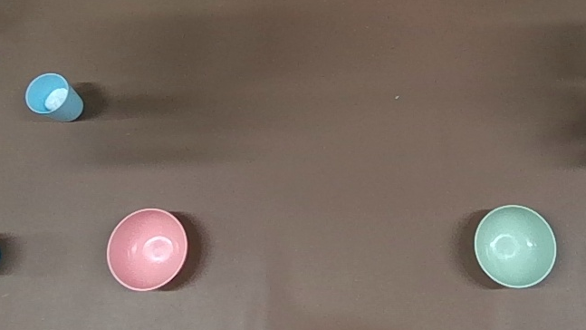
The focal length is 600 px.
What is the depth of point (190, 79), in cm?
115.2
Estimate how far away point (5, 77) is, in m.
1.160
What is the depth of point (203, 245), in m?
1.042
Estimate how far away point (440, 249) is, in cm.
102.9
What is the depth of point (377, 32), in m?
1.174
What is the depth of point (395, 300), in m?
1.002
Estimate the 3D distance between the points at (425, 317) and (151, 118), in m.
0.613
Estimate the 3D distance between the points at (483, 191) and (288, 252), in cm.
35.8
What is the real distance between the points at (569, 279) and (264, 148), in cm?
57.9
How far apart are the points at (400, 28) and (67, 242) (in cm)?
72.6
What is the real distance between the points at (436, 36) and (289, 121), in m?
0.329
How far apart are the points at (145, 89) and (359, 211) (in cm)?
47.4
